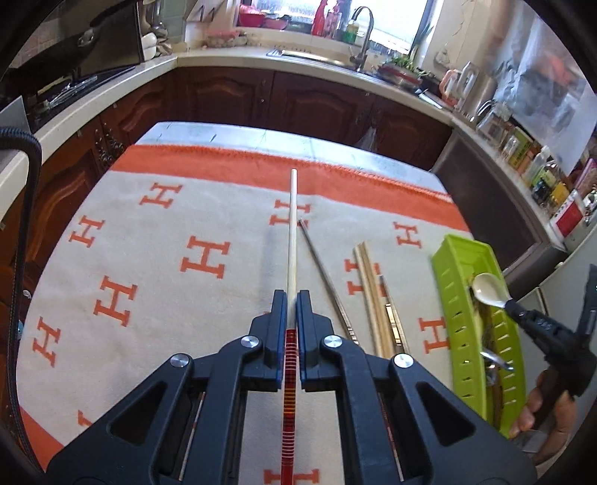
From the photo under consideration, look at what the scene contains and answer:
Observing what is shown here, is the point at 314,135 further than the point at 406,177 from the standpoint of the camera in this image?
Yes

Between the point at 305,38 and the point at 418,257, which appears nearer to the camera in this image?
the point at 418,257

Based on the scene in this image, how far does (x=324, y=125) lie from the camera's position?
2.585ft

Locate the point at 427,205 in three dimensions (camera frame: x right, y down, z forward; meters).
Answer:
(0.255, -0.053, 0.378)

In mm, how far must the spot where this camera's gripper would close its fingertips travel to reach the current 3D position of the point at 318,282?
108

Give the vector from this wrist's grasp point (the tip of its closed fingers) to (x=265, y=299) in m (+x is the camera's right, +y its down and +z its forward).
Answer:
(-0.026, 0.028, 0.080)

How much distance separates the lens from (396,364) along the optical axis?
0.215 feet

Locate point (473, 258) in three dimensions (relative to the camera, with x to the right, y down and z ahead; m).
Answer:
(0.296, 0.041, 0.289)

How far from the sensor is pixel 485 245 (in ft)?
0.893

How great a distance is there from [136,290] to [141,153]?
0.257m

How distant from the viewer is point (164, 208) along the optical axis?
25.4 centimetres

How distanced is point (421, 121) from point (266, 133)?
69.7 cm

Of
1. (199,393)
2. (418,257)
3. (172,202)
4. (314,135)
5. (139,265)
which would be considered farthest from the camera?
(314,135)

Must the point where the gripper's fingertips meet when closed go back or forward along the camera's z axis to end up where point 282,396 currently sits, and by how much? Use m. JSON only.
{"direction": "forward", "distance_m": 0.025}

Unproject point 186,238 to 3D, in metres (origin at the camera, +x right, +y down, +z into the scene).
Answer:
(-0.117, 0.006, 0.235)

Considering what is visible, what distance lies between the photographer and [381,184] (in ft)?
1.255

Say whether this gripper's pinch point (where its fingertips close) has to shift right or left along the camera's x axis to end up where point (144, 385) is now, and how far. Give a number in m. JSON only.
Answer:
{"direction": "left", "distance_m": 0.048}

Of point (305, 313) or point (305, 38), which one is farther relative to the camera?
point (305, 38)

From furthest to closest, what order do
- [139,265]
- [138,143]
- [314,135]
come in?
[314,135], [138,143], [139,265]

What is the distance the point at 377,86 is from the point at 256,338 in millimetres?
860

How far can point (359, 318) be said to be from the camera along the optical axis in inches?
8.48

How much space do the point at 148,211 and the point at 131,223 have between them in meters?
0.027

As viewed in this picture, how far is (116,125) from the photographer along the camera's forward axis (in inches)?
15.46

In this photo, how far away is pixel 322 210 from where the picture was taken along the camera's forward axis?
30.4 centimetres

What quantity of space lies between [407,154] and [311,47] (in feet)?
2.547

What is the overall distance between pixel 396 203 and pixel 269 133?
0.277 metres

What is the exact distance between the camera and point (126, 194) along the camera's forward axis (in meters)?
0.256
